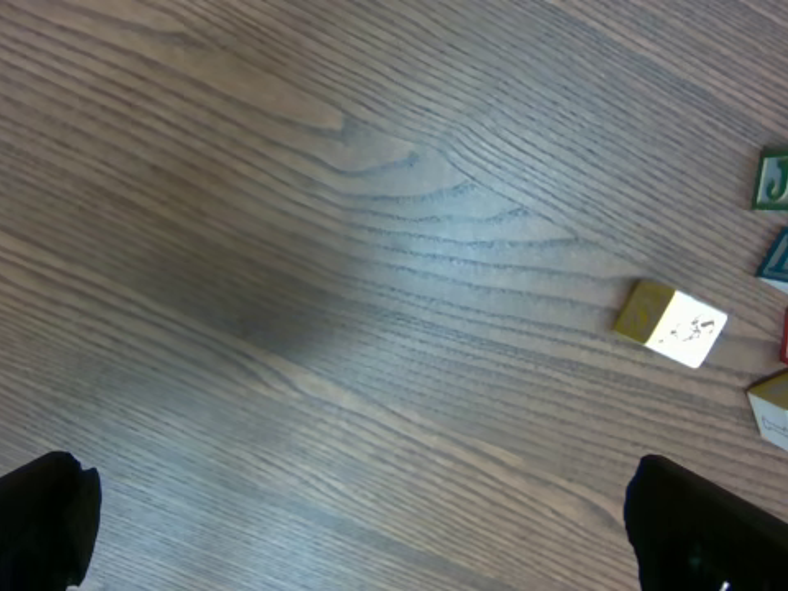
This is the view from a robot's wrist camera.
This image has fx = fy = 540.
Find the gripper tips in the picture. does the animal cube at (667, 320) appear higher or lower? In the picture, the animal cube at (667, 320) appears higher than the gripper tips.
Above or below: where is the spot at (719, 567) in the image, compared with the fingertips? The spot at (719, 567) appears below the fingertips in the image.
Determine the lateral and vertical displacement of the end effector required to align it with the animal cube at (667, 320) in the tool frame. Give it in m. It's 0.154 meters to the right and 0.049 meters down in the gripper's frame.
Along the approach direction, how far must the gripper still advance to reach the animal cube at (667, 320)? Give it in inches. 5.9 inches along the approach axis.
